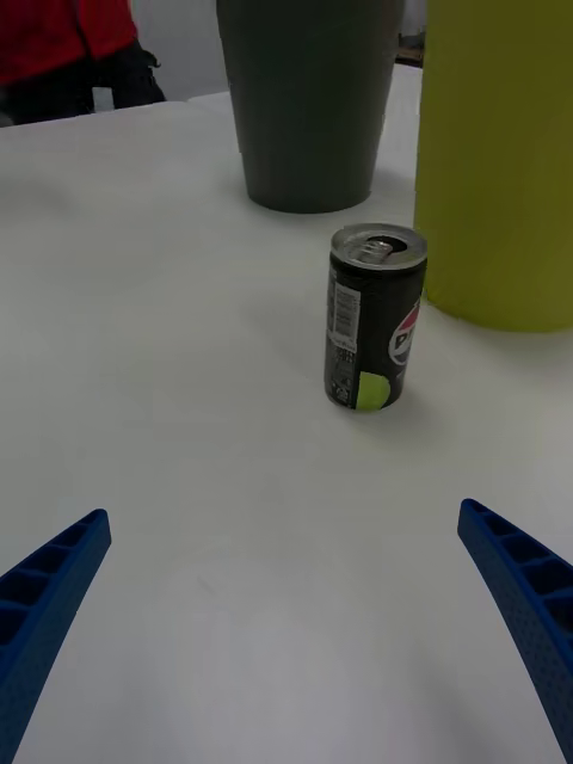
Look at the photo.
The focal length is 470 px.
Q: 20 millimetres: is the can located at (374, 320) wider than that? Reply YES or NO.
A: YES
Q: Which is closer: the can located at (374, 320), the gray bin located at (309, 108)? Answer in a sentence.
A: Pretty sure it's the can.
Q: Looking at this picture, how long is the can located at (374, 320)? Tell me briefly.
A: Around 110 millimetres long.
